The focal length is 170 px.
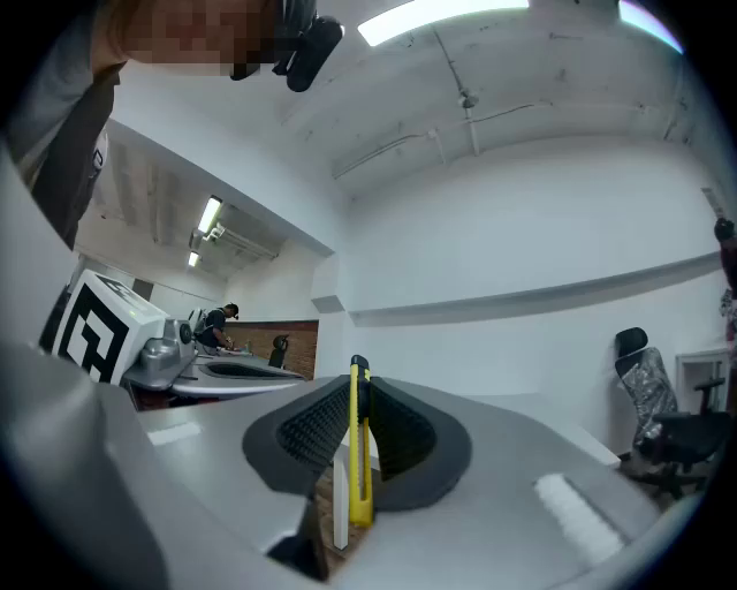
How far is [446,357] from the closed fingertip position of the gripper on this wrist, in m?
1.353

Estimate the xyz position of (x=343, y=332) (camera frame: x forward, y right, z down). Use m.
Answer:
(1.618, -0.237, 0.364)

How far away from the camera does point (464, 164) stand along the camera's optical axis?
1.413 m

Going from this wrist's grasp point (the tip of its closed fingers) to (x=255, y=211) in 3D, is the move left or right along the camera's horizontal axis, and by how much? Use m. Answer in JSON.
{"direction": "left", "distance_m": 0.962}

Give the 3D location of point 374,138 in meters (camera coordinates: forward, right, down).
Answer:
(1.516, 0.067, -1.689)

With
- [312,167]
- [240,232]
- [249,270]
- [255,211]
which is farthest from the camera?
[249,270]

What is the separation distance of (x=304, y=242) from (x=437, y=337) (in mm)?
1530

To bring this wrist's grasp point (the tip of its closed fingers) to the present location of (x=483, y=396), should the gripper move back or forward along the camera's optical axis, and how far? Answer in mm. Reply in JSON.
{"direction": "forward", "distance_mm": 863}

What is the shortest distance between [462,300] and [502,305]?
329 millimetres

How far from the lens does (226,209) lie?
2206mm

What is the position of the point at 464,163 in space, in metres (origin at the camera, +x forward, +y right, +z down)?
(1.414, 0.996, -1.363)

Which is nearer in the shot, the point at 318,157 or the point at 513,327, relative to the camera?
the point at 513,327

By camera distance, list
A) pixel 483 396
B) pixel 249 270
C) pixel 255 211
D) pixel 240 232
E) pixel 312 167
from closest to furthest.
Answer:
pixel 483 396
pixel 255 211
pixel 312 167
pixel 240 232
pixel 249 270

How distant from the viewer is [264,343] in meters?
2.710

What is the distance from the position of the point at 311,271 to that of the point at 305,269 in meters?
0.160

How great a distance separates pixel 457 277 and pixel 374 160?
1523mm

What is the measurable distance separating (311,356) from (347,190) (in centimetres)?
216.5

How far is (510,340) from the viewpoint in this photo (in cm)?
101.5

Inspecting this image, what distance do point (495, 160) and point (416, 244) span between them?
123.4 cm

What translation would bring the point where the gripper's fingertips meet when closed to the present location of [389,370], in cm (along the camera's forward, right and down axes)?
(133.8, 19.2, 61.7)

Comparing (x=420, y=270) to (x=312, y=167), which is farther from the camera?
(x=312, y=167)

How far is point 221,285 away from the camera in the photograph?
15.106 feet

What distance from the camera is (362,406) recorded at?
9.8cm

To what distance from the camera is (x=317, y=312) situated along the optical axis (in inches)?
78.60

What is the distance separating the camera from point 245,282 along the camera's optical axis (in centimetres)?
366.5

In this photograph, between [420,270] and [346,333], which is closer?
[420,270]

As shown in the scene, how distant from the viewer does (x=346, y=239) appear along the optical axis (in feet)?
6.485
